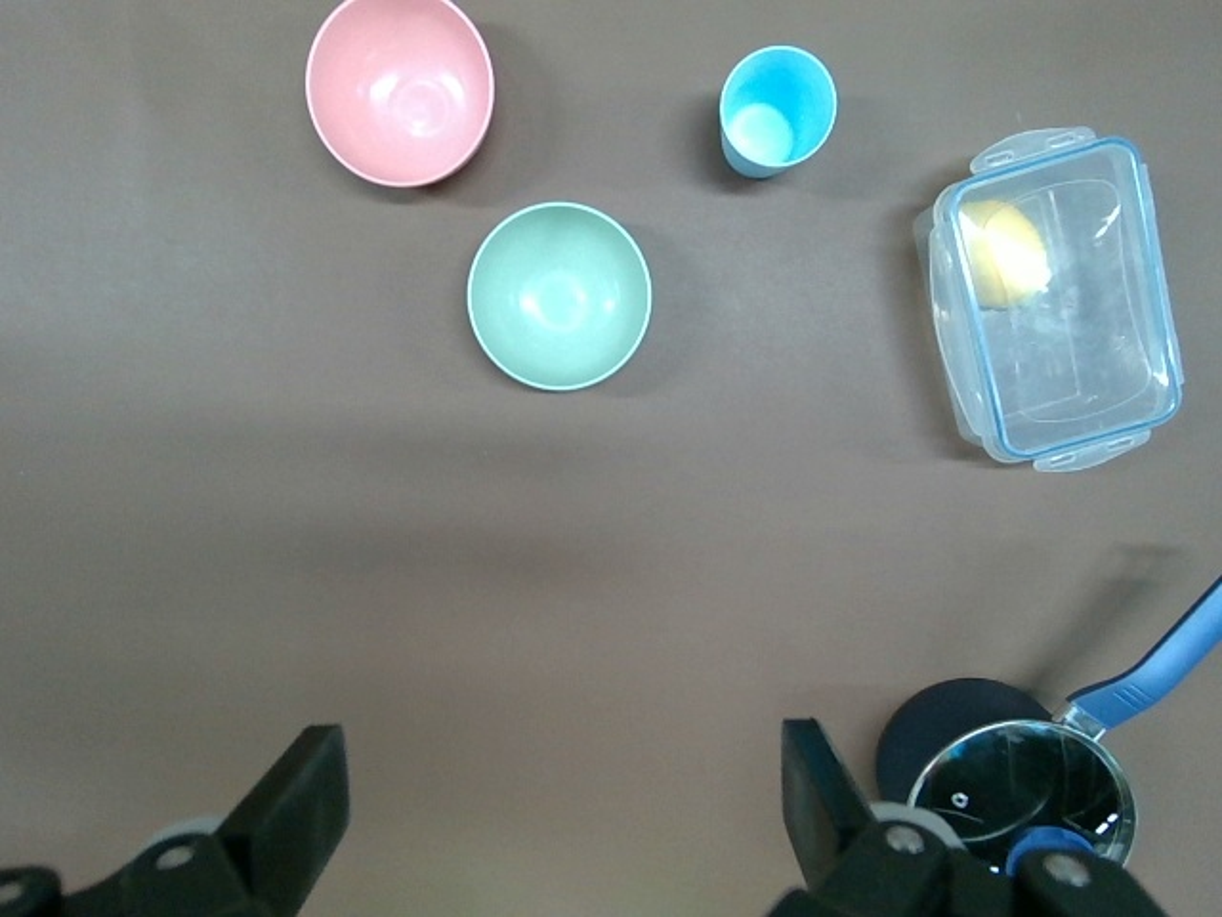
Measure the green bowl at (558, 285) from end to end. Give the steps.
True size ~ 14.0 cm
Opposite edges: (559, 203), (559, 390)
Size in pixels = 390 - 203 = 187 px
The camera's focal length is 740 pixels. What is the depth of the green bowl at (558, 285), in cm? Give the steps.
Distance = focal length * true size / size in pixels = 740 * 14.0 / 187 = 55.4 cm
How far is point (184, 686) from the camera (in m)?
0.647
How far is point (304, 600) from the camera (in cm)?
63.2
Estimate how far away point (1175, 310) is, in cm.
57.3
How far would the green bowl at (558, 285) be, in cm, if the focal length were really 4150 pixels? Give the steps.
Distance = focal length * true size / size in pixels = 4150 * 14.0 / 187 = 310.7 cm
